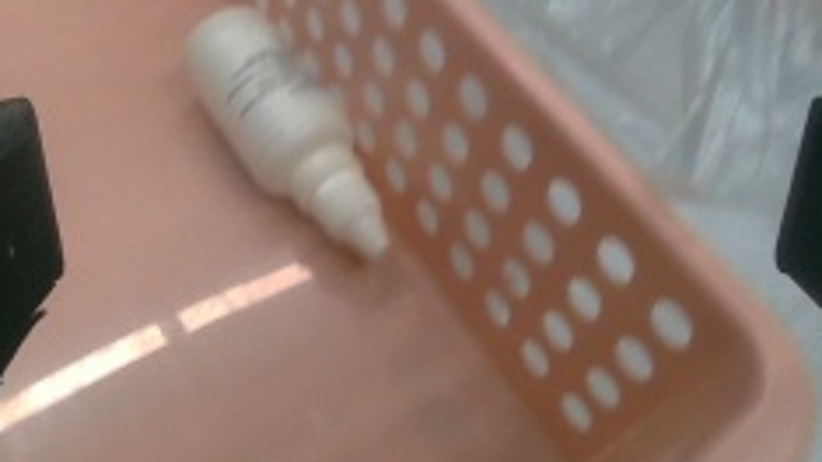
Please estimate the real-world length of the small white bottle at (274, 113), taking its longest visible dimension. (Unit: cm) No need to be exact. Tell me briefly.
Lengthwise, the small white bottle at (274, 113) comes in at around 8 cm.

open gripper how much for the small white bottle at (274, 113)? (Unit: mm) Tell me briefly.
The breadth of the small white bottle at (274, 113) is about 29 mm.

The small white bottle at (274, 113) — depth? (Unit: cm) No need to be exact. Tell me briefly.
From the lens, the small white bottle at (274, 113) is about 20 cm away.

